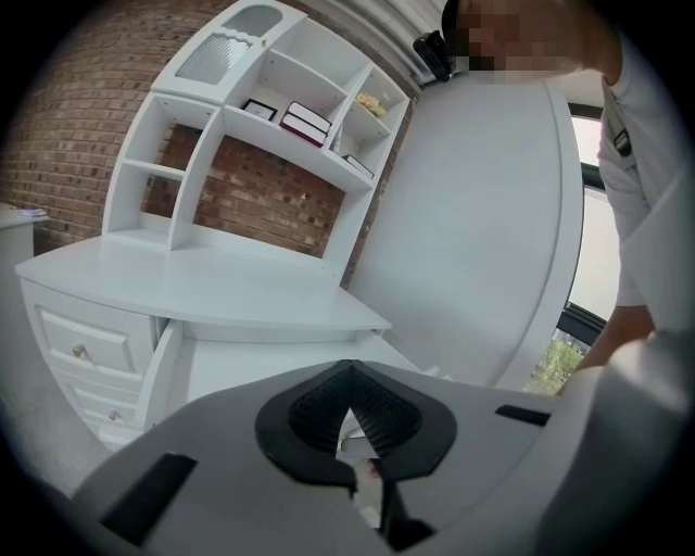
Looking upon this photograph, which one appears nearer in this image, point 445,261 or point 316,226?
point 445,261

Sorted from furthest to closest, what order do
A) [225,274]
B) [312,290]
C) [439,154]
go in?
[439,154] > [312,290] > [225,274]

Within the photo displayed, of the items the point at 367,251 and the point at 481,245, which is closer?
the point at 481,245

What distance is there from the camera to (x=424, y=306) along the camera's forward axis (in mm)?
779

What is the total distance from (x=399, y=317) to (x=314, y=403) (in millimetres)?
873

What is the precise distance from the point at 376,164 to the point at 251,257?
74.6cm

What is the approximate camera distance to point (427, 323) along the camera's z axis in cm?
75.0

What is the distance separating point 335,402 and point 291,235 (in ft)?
3.005

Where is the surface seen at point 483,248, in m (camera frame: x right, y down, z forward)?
(0.597, -0.134, 0.596)

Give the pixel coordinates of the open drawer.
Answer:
[255, 369]

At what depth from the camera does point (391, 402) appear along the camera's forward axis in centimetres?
6.6

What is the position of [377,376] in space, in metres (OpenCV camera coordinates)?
(0.016, 0.055, 0.083)

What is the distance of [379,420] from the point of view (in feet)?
0.235

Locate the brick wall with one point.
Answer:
(66, 130)

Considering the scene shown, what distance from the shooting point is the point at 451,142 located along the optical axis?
2.425ft

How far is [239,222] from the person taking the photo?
28.04 inches

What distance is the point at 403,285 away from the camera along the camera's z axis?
89.2cm

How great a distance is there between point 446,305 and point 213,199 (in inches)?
47.62

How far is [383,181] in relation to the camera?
1085mm

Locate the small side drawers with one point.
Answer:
(81, 354)
